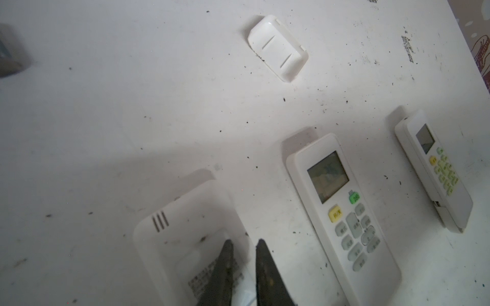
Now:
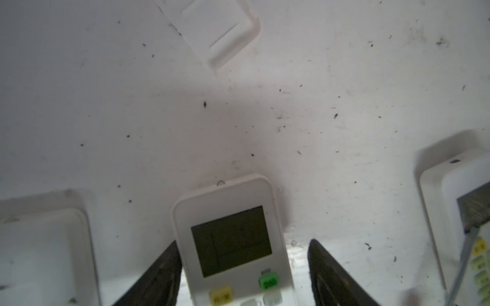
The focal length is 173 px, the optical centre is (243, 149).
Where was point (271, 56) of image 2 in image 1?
[309, 71]
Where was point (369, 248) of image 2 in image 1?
[387, 178]
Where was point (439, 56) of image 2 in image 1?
[377, 69]
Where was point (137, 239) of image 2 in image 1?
[264, 196]
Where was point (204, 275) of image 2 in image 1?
[322, 202]
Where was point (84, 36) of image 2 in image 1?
[210, 62]
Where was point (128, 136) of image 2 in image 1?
[247, 122]
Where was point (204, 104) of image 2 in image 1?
[284, 99]
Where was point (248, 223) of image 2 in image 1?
[333, 162]
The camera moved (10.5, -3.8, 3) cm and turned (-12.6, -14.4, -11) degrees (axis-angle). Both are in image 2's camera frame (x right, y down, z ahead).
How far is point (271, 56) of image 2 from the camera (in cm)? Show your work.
Same point in image 1: (309, 71)
Lens distortion: small, but non-square pixels can throw off triangulation
Depth by eye ≈ 10.4 cm
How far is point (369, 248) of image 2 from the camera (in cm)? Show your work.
Same point in image 1: (387, 178)
Lens distortion: small, but non-square pixels can throw off triangulation
Depth by eye ≈ 11.9 cm
